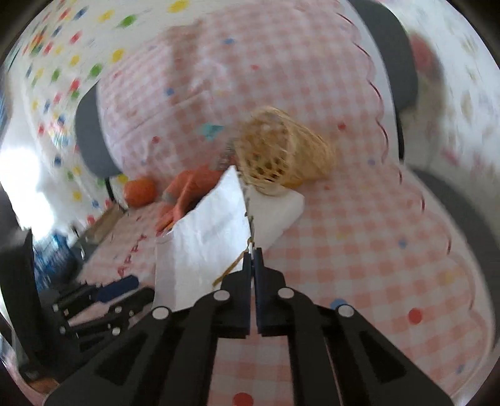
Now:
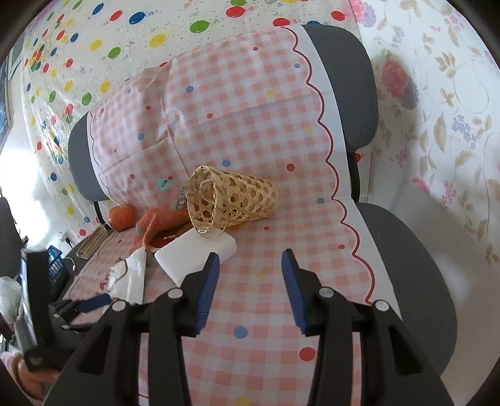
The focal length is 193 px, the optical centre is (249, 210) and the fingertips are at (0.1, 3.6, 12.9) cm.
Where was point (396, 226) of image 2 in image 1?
[449, 186]
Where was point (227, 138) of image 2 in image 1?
[275, 91]
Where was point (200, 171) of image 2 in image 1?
[263, 112]
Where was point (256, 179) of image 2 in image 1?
[315, 133]
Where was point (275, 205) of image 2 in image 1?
[333, 162]
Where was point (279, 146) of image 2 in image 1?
[330, 103]
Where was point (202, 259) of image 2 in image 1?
[269, 220]
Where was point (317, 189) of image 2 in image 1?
[369, 150]
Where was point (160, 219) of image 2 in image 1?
[197, 182]
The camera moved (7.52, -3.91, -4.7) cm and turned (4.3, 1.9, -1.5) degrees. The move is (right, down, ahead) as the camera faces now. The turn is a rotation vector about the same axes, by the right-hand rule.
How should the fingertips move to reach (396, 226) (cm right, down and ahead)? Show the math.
Same point in image 1: (449, 186)
Lens distortion: too large to triangulate
Depth by eye ~ 22.9 cm
Right of the camera ~ 22.3 cm
Down from the camera ~ 2.3 cm
From the fingertips = (right, down, depth) - fingertips = (22.3, 2.3, 22.9) - (0.1, 3.6, 12.9) = (22.2, -1.3, 10.0) cm
Would the fingertips close on that exact spot? no
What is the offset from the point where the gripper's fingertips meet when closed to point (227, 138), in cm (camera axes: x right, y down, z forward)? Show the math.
Same point in image 1: (275, 91)
Lens distortion: too large to triangulate
Depth by eye ~ 32.2 cm
Right of the camera ~ -3.8 cm
Down from the camera ~ -12.7 cm
From the fingertips = (right, down, depth) - fingertips = (-3.8, -12.7, 32.2) - (0.1, 3.6, 12.9) = (-3.9, -16.3, 19.3) cm
Would the fingertips close on that exact spot? no
